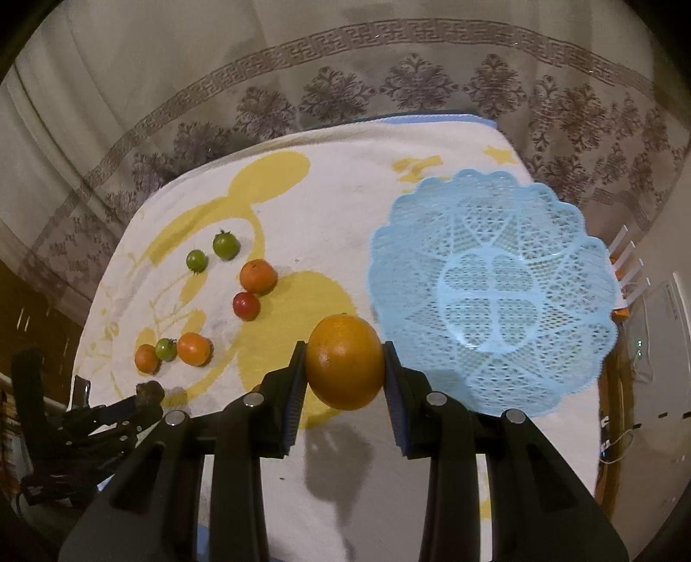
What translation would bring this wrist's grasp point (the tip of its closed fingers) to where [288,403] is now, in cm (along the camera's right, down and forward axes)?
(-1.9, 0.3, -5.0)

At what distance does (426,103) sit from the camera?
409 millimetres

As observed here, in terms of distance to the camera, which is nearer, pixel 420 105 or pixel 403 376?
pixel 403 376

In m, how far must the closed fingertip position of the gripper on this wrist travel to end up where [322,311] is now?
0.129

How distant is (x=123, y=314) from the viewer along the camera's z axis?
1.111ft

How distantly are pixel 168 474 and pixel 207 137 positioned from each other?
628 millimetres

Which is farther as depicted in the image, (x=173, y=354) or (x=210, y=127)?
(x=210, y=127)

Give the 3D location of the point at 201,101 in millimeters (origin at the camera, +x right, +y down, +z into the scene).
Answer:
(-282, -364, 384)

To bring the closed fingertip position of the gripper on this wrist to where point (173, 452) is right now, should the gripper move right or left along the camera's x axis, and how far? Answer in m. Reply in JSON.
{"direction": "left", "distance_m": 0.046}

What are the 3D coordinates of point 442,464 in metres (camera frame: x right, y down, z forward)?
(0.024, 0.044, 0.050)

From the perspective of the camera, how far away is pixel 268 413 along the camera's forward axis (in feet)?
0.246

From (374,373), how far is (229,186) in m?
0.426

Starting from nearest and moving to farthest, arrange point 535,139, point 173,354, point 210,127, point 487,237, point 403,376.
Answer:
1. point 403,376
2. point 487,237
3. point 173,354
4. point 535,139
5. point 210,127

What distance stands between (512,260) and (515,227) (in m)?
0.033

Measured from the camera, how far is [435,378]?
0.533 feet

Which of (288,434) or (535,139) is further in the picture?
(535,139)

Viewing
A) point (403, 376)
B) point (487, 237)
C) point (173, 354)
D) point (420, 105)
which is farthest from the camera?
point (420, 105)

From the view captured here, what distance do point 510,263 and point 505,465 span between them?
8.61 inches

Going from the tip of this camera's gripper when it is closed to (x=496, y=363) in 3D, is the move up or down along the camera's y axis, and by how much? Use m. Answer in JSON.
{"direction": "down", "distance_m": 0.028}

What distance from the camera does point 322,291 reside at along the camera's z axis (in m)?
0.266

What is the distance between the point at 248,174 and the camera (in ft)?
1.376

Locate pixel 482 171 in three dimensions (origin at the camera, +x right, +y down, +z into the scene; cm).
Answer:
(17.4, -13.9, 27.8)

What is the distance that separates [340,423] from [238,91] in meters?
0.563

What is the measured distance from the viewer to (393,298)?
0.662ft

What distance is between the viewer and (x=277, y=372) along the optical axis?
95 millimetres

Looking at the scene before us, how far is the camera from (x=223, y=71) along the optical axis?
1.130 feet

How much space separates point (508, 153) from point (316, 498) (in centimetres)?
46.1
